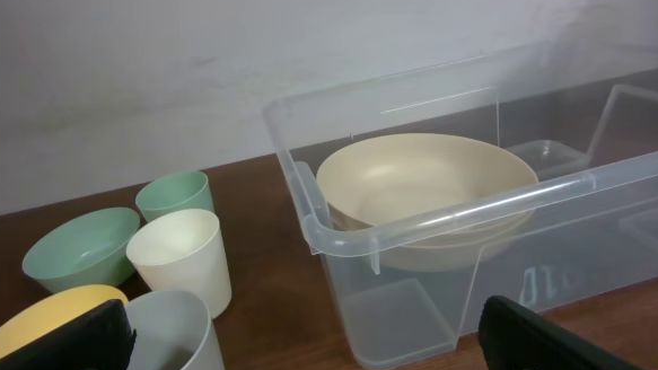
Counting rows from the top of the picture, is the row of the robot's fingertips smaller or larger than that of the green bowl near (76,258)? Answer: The row number is larger for the robot's fingertips.
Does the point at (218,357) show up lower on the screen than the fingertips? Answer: Yes.
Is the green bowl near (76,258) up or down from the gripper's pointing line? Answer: To aim directly at the green bowl near (76,258), the end effector must shift, in its own frame, down.
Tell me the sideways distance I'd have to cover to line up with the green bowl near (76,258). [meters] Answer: About 0.278 meters to the left, I think.
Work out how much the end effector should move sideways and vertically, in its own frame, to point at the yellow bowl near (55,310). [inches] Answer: It's 8.6 inches to the left and 6.3 inches down.
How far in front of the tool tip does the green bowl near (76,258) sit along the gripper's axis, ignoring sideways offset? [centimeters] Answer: Roughly 28.0 centimeters ahead of the tips.
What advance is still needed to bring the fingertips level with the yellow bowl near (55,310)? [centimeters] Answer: Roughly 16.4 centimeters.
